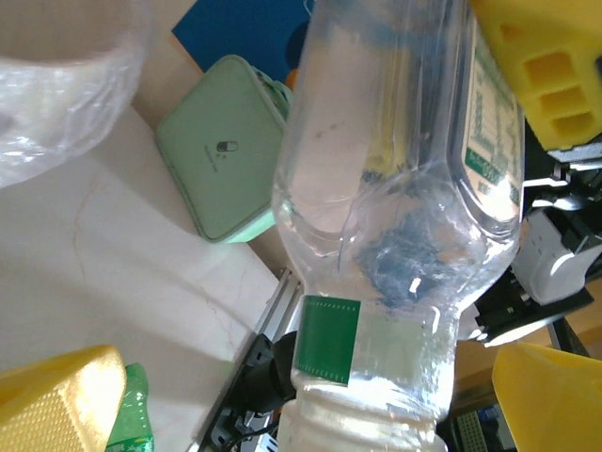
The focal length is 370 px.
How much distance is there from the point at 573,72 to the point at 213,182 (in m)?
0.56

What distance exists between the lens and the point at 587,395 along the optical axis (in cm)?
6.4

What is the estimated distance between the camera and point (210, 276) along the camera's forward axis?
595 millimetres

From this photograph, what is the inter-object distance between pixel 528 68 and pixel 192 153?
1.931 feet

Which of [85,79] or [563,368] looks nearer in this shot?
[563,368]

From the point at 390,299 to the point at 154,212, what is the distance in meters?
0.55

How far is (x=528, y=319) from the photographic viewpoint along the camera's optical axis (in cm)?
42.2

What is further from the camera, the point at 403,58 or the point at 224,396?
the point at 224,396

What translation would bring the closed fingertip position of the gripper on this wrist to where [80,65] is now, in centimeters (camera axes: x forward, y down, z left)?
(6.0, -10.2, 9.4)

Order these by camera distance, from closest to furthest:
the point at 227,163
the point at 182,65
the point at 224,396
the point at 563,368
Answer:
the point at 563,368, the point at 224,396, the point at 227,163, the point at 182,65

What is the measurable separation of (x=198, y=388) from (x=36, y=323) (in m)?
0.20

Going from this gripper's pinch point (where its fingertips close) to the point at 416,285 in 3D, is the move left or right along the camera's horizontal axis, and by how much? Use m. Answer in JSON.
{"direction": "right", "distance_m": 0.025}

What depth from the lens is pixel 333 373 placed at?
0.280 ft

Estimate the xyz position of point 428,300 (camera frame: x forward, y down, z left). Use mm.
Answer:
(87, 18, -30)

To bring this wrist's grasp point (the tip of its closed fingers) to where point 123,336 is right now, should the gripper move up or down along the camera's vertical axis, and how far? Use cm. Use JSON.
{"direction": "down", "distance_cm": 9.4}

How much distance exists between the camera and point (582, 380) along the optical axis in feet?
0.23

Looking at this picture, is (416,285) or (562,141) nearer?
(416,285)

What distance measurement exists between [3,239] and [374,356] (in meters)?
0.44

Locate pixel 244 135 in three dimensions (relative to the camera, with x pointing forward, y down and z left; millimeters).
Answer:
(578, -141, 90)

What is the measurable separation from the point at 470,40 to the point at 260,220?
0.51 m

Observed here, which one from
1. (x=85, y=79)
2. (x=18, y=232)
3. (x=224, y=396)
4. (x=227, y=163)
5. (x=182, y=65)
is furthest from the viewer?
(x=182, y=65)

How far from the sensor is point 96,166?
0.53m

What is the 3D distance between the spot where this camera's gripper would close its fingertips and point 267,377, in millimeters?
421

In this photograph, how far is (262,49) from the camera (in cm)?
64.8

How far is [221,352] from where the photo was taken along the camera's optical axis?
52.7cm

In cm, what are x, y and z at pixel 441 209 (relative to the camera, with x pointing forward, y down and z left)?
(8.0, -0.3, -3.0)

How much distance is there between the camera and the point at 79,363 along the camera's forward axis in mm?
79
